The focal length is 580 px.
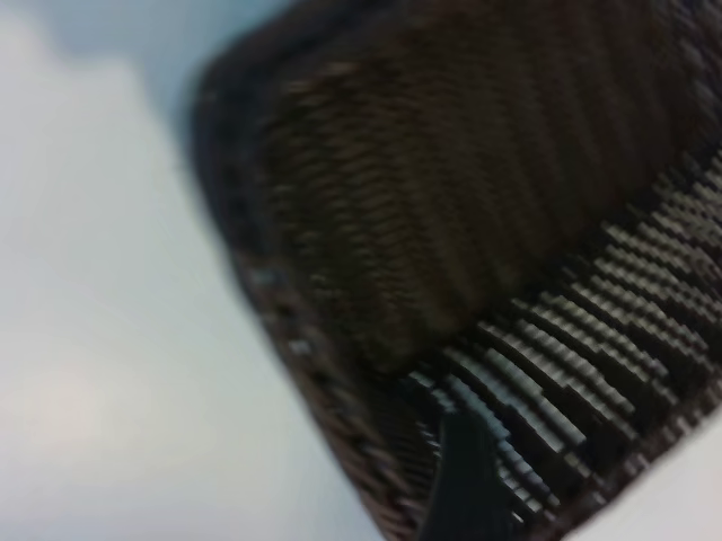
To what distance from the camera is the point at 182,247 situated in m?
0.28

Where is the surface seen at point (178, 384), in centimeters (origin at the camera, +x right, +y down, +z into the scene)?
(-9.4, 6.4, 29.0)

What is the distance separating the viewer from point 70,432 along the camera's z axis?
0.904ft

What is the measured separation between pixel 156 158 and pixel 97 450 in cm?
14.3

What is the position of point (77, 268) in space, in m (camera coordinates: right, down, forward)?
(-0.130, 0.006, 0.263)

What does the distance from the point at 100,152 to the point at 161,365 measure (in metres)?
0.10

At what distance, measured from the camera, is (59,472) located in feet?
0.91

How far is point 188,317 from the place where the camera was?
0.934 feet

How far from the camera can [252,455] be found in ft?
1.02

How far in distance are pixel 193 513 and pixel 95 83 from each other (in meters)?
0.21

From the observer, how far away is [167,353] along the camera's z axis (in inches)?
11.21

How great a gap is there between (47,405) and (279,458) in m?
0.12

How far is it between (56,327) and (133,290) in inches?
1.41

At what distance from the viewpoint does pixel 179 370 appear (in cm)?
28.8

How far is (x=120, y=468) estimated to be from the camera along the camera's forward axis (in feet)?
0.94

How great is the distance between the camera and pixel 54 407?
0.27 m

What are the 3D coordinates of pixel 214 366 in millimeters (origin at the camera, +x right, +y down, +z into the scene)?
(-77, 56, 294)

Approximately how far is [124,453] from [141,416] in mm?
20
